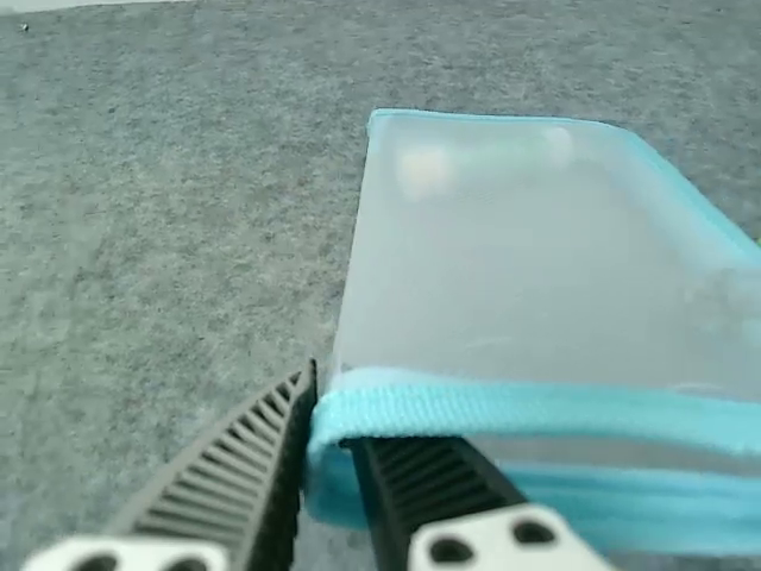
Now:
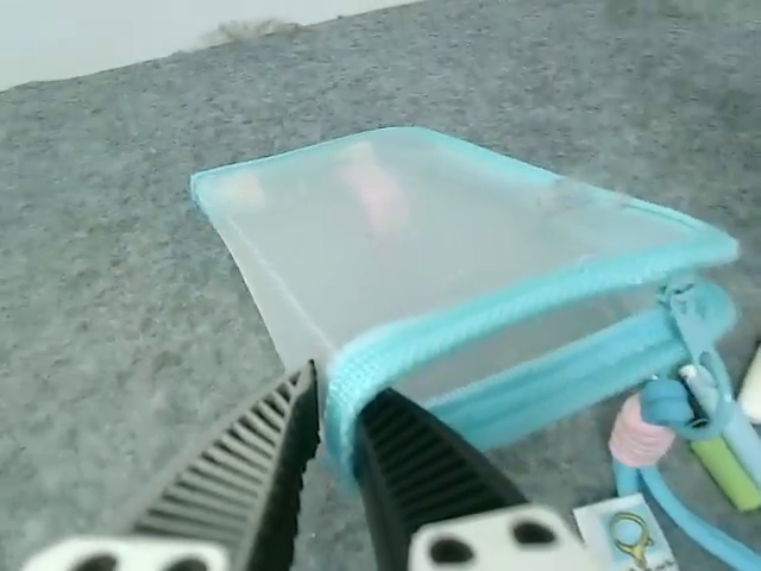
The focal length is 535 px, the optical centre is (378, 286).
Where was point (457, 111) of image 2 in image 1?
[680, 95]
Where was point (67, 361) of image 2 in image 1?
[248, 267]
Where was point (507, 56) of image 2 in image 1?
[746, 46]
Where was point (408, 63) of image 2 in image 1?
[630, 33]
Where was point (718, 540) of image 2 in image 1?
out of view
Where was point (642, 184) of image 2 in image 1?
out of view
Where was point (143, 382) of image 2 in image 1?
[316, 305]
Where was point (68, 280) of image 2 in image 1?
[256, 190]
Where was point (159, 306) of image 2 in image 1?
[339, 235]
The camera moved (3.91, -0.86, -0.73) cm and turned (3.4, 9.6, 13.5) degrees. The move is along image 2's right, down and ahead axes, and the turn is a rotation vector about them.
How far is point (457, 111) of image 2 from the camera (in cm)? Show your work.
In image 1: (680, 95)
Lens distortion: small
Corrected for the turn = (680, 95) rotated by (-3.4, -9.6, -13.5) degrees = (524, 92)
Disparity in x = 524 - 457 = 67 px
Pixels from centre = 524 - 378 = 146 px
Depth = (focal length · move right - pixels from centre · move ahead) / disparity = (535 · 3.91 - 146 · (-0.73)) / 67 = (2091.85 - (-106.58)) / 67 = 2198.43 / 67 = 32.8 cm
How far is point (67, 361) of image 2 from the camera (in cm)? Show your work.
In image 1: (248, 267)
Lens distortion: small
Corrected for the turn = (248, 267) rotated by (-3.4, -9.6, -13.5) degrees = (152, 342)
Disparity in x = 152 - 67 = 85 px
Pixels from centre = 152 - 378 = -226 px
Depth = (focal length · move right - pixels from centre · move ahead) / disparity = (535 · 3.91 - (-226) · (-0.73)) / 85 = (2091.85 - 164.98) / 85 = 1926.87 / 85 = 22.7 cm
